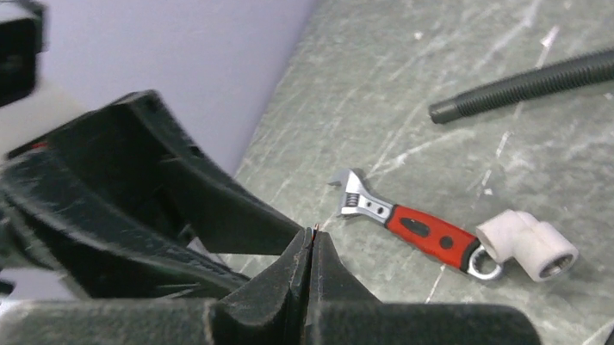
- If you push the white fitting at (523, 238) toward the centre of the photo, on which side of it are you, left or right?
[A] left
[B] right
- B
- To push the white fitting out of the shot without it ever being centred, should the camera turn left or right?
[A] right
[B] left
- B
